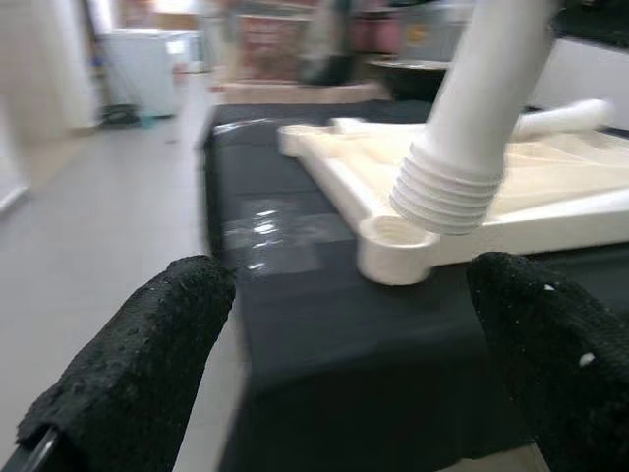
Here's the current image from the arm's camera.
the point at (119, 315) depth = 7.1 cm.
dist the point at (315, 408) to the point at (446, 448) = 11.4 cm.
range to the point at (147, 451) = 6.2 cm.
